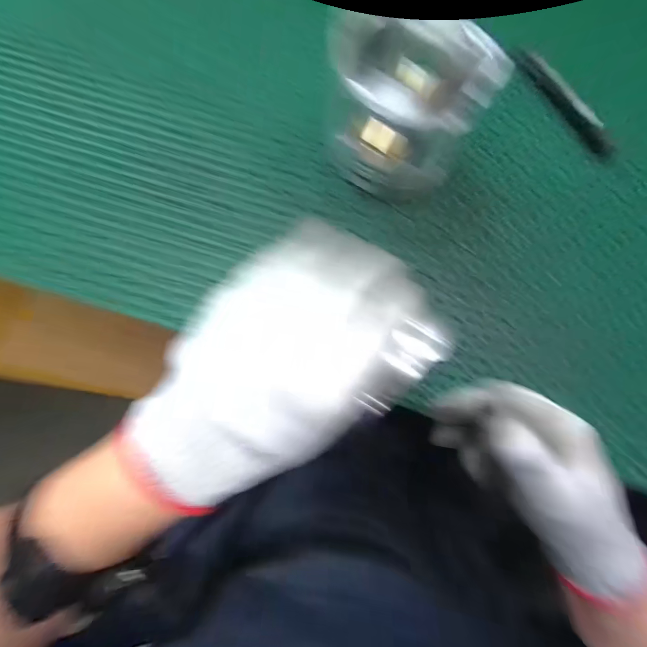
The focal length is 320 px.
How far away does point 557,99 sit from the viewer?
324 mm

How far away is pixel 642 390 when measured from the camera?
281 mm

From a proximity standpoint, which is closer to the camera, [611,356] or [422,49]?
[422,49]

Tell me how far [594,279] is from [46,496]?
0.431 m

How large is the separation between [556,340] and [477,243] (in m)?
0.111

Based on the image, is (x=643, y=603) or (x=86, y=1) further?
(x=86, y=1)

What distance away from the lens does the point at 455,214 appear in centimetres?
30.2

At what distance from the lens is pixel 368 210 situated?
0.304 meters

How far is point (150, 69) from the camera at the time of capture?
1.962 ft

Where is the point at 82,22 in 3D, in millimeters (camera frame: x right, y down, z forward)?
(-375, -469, 494)

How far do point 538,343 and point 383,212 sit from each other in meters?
0.183

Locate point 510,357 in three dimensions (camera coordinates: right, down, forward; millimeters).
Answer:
(165, 30, 281)

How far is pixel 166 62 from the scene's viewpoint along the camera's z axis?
0.611 metres

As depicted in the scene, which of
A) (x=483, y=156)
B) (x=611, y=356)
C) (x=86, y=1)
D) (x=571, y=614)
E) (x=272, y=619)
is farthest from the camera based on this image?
(x=86, y=1)

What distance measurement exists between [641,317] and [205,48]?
0.839 metres

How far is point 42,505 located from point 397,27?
0.381 metres

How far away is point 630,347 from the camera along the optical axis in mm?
286

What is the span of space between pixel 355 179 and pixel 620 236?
26.0 centimetres

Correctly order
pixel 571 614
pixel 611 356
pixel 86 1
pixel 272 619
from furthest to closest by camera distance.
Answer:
pixel 86 1 → pixel 611 356 → pixel 571 614 → pixel 272 619

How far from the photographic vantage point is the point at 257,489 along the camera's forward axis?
0.314 m

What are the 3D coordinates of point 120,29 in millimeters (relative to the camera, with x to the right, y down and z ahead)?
(-344, -499, 540)

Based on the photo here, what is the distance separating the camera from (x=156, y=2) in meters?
0.557
